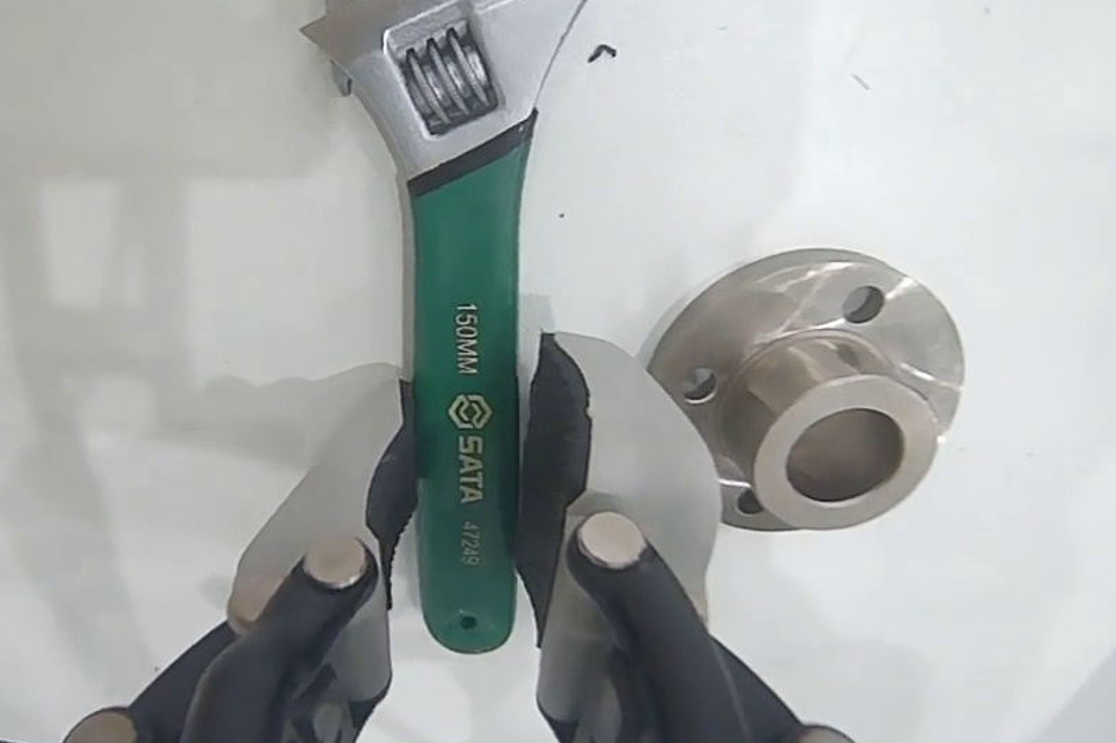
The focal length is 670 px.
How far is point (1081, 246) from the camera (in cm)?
11.0
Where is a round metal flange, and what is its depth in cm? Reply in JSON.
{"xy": [813, 379], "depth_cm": 10.3}
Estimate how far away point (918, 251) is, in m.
0.112
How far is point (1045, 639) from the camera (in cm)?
15.6
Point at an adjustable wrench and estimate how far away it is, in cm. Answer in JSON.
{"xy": [459, 240], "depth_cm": 10.8}
